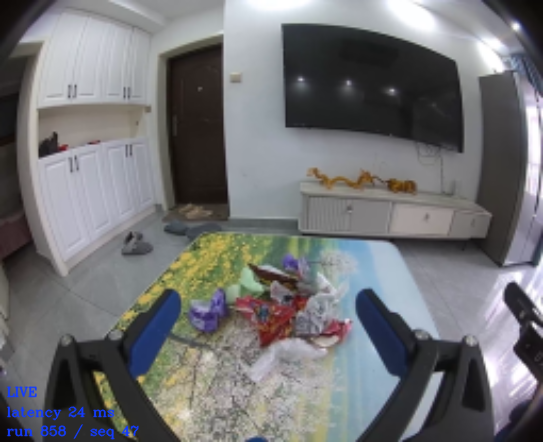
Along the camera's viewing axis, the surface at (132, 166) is 183.6 centimeters out.
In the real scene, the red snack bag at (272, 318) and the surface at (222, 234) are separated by 40.1 centimeters, point to point.
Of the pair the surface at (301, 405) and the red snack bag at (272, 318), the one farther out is the red snack bag at (272, 318).
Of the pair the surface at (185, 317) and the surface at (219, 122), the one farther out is the surface at (219, 122).
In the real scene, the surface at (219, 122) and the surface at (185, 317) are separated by 222.1 centimeters, point to point.
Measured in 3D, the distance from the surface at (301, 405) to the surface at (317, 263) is 32.7 centimeters.
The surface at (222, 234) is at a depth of 62.9 centimeters.
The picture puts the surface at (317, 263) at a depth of 47.4 centimeters.
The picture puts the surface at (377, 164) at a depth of 139.2 centimeters.
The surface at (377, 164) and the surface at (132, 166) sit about 235.7 centimeters from each other.
